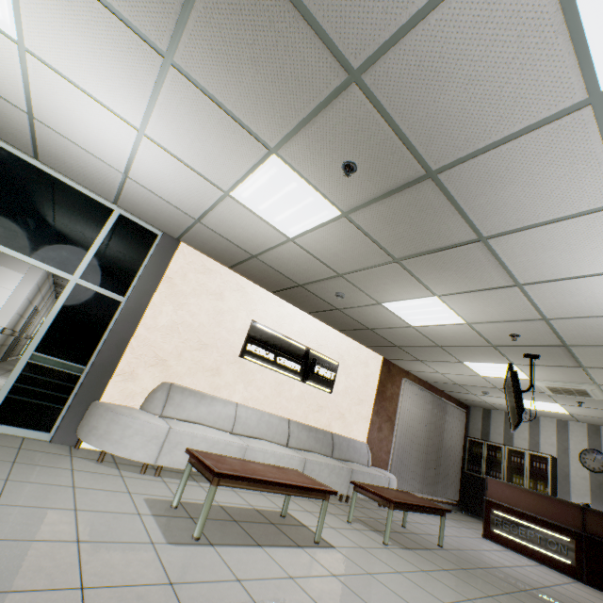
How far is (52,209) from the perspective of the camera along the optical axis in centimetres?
419

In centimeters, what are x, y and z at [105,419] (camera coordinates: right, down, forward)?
(-243, 147, 375)

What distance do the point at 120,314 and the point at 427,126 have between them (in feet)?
14.8

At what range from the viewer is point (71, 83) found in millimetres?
2746

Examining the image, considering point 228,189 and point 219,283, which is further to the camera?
point 219,283

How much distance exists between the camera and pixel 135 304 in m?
4.60

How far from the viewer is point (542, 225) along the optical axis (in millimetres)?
2688

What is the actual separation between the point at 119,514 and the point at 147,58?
12.1 ft

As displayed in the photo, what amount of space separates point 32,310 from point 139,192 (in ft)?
33.9

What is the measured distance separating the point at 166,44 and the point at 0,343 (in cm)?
1064

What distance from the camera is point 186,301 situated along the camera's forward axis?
510 centimetres

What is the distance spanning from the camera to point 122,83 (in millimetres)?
2582

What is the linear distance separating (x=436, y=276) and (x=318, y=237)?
1.60 meters

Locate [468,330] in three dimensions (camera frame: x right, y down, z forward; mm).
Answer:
(2817, 484, 5078)

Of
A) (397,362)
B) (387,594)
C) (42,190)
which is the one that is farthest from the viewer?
(397,362)

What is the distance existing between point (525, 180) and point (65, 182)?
553 cm

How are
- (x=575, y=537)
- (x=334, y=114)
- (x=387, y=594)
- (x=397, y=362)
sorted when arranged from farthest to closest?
1. (x=397, y=362)
2. (x=575, y=537)
3. (x=387, y=594)
4. (x=334, y=114)

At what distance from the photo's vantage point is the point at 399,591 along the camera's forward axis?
2752mm

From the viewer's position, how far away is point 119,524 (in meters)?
2.39

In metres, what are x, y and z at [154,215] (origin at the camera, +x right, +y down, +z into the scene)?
(-2.21, -1.30, 4.55)

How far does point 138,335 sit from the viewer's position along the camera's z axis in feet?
15.1

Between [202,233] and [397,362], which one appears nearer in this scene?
[202,233]

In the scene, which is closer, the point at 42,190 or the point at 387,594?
the point at 387,594
